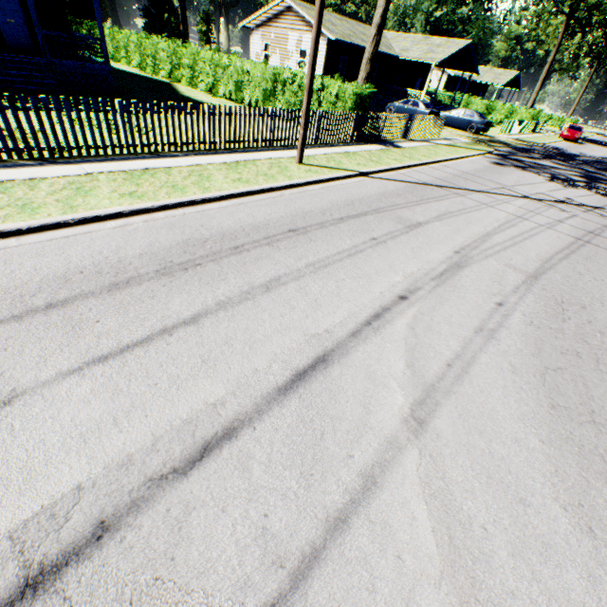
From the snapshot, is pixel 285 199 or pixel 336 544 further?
pixel 285 199

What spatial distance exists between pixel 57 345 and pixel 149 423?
4.85 ft

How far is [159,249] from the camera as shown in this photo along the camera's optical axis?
16.4 ft

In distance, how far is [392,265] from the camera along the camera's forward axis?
5770 millimetres

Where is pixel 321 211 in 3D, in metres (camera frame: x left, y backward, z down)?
(-0.45, -7.40, -2.25)

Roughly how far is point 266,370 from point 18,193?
19.3ft

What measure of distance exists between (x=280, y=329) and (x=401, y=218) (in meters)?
5.41

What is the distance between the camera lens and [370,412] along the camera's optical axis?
10.4 ft

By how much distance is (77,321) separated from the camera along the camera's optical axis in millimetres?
3561

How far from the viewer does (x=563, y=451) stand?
3.16 m

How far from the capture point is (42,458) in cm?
241

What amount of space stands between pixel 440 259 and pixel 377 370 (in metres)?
3.68

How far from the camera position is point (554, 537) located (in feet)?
8.26

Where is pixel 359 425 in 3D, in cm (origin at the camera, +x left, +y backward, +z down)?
(-57, -305, 122)

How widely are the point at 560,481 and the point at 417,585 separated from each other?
184 centimetres

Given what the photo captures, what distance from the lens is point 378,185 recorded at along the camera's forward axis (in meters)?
9.88

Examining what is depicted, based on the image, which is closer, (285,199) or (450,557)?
(450,557)

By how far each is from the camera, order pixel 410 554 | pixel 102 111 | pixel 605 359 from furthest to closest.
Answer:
pixel 102 111, pixel 605 359, pixel 410 554

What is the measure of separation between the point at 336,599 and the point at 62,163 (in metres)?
9.20

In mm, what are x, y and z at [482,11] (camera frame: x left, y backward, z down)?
(-35767, -60719, -58347)

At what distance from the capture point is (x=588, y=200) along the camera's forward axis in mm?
12812

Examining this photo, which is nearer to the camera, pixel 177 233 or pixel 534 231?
pixel 177 233

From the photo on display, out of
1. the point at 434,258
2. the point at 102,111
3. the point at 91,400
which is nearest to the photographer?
the point at 91,400
